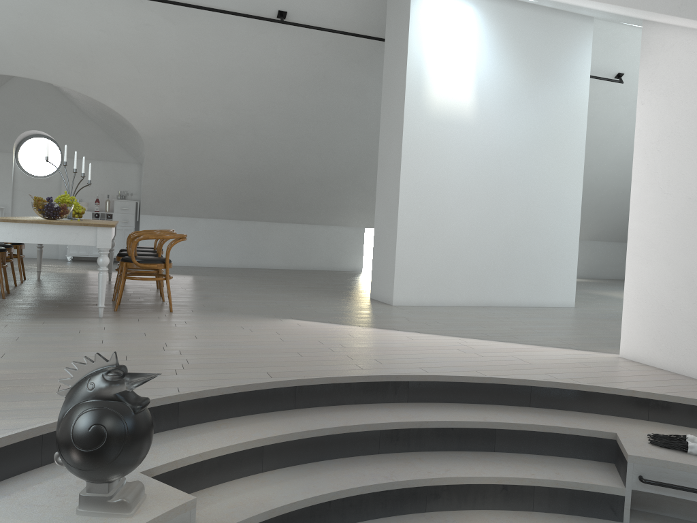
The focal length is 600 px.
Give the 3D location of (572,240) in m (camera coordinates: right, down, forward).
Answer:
(2.95, -0.04, 7.97)

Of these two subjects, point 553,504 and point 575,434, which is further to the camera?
point 575,434

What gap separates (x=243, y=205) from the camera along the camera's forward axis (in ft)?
36.7

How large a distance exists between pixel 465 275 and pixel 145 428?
573 cm

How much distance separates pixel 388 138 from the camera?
7.43 m

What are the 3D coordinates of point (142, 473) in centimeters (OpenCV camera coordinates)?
(-85, 95, 250)

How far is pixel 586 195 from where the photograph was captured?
12.7 meters

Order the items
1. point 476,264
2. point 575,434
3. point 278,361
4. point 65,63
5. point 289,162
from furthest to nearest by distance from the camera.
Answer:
1. point 289,162
2. point 65,63
3. point 476,264
4. point 278,361
5. point 575,434

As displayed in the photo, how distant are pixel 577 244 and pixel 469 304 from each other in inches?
70.4

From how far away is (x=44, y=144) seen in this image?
1660 inches

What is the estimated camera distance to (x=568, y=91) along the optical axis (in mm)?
7850

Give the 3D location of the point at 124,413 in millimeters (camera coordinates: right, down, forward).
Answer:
(-781, 593, 2101)

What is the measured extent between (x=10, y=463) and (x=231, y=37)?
6776 mm

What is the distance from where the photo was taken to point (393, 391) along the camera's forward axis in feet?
12.1

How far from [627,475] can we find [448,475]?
35.2 inches

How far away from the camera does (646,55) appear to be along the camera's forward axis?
4.59 metres

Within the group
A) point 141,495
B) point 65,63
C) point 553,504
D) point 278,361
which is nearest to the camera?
point 141,495

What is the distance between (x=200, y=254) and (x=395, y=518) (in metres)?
8.96

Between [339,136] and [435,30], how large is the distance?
321cm

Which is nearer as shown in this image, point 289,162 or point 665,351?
point 665,351

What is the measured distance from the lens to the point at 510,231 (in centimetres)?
763

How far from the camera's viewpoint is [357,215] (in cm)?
1202

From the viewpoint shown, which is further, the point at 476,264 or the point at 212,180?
the point at 212,180
